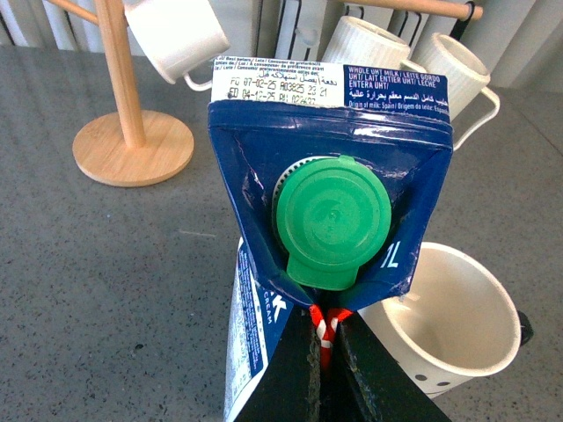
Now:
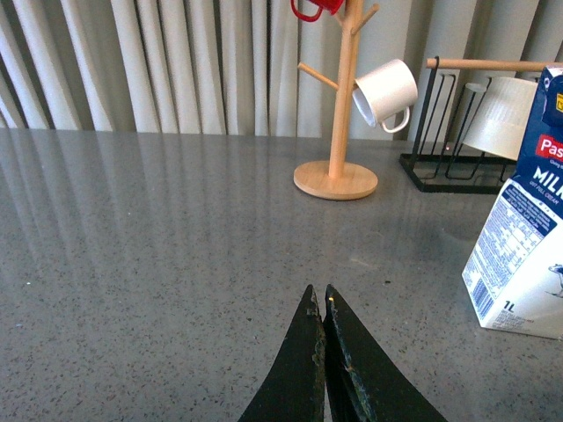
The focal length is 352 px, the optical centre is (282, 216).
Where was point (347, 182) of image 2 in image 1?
[146, 156]
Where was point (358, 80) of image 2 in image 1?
[128, 10]
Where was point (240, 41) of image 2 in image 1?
out of view
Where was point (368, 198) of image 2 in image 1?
[172, 180]
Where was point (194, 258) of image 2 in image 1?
out of view
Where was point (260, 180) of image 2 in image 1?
[26, 146]
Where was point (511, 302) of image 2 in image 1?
out of view
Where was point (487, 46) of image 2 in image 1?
out of view
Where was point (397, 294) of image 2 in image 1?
[138, 372]
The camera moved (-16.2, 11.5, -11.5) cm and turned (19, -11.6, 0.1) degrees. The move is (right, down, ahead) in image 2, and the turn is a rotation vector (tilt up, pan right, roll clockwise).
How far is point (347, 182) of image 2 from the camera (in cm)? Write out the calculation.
Same point in image 1: (146, 156)
Lens distortion: small
Corrected for the turn = (146, 156) rotated by (-19, 11.6, -0.1) degrees = (224, 274)
Disparity in x = 224 - 347 = -123 px
Pixels from centre = 224 - 282 = -58 px
Depth = (focal length × move right - pixels from centre × move ahead) / disparity = (352 × (-16.2) - (-58) × (-11.5)) / (-123) = (-5702.4 - 667) / (-123) = -6369.4 / (-123) = 51.8 cm
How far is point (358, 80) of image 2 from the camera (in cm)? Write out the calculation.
Same point in image 1: (128, 10)
Lens distortion: small
Corrected for the turn = (128, 10) rotated by (-19, 11.6, -0.1) degrees = (220, 153)
Disparity in x = 220 - 358 = -138 px
Pixels from centre = 220 - 282 = -62 px
Depth = (focal length × move right - pixels from centre × move ahead) / disparity = (352 × (-16.2) - (-62) × (-11.5)) / (-138) = (-5702.4 - 713) / (-138) = -6415.4 / (-138) = 46.5 cm
